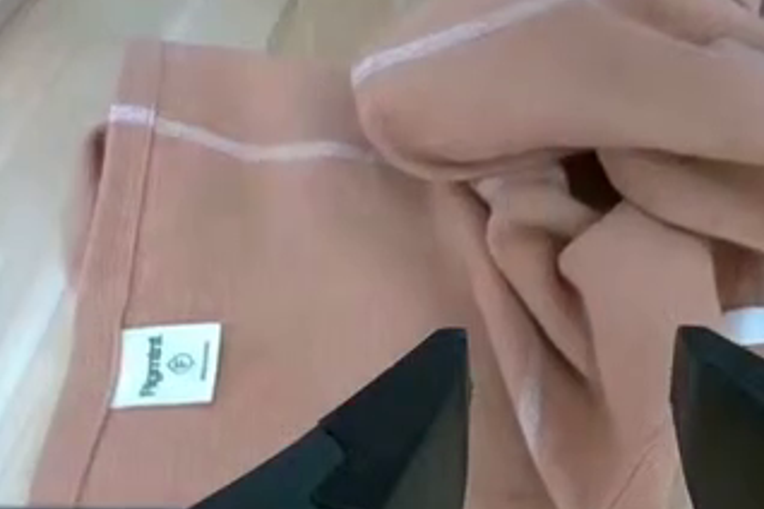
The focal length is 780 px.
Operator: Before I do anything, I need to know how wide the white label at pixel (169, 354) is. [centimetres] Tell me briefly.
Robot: Best guess: 3.0 centimeters.
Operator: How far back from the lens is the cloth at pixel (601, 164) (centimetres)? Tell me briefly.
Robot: Close to 26.3 centimeters.
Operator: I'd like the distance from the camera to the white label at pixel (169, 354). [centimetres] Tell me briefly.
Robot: 25.3 centimeters, roughly.
